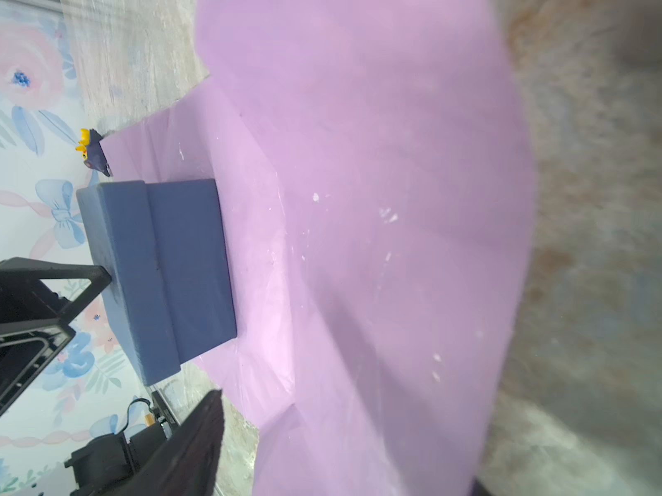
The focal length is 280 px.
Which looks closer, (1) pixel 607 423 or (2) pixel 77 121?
(1) pixel 607 423

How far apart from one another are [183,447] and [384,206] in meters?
0.10

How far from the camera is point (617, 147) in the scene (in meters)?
0.07

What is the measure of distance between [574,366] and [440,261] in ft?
0.15

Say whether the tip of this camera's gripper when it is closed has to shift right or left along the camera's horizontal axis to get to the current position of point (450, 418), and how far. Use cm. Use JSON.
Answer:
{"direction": "right", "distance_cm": 5.7}

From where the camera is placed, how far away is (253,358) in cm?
22.0

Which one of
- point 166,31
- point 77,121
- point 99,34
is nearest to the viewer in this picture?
point 166,31

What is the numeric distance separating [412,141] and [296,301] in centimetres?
10.6

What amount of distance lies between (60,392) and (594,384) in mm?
920

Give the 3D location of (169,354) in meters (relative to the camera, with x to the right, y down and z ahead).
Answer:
(-0.117, 0.072, 0.192)

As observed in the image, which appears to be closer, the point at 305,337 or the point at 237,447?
the point at 305,337

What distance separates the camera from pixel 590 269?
81 millimetres

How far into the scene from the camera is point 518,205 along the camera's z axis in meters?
0.09

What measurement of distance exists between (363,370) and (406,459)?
0.08 metres

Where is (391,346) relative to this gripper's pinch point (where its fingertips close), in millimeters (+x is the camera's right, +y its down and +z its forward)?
(36, -8, 35)

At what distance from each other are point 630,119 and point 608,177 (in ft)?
0.04

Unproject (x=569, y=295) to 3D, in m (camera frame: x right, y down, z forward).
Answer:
(0.066, 0.013, 0.085)

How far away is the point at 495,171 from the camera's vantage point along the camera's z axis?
0.09 meters

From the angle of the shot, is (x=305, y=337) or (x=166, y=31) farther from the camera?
(x=166, y=31)

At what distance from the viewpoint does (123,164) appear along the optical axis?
1.207 feet

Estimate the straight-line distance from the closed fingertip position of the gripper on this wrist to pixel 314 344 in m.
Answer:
0.07

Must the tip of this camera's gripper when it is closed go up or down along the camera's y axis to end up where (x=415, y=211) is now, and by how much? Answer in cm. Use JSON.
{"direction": "up", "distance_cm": 6.3}

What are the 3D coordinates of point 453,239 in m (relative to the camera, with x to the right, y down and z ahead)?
(0.042, -0.003, 0.101)

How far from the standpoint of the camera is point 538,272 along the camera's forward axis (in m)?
0.09

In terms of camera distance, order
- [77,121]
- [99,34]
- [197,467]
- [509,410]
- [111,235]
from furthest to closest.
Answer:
[77,121]
[99,34]
[111,235]
[509,410]
[197,467]

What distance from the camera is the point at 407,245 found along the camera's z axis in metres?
0.11

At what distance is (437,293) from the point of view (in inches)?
4.30
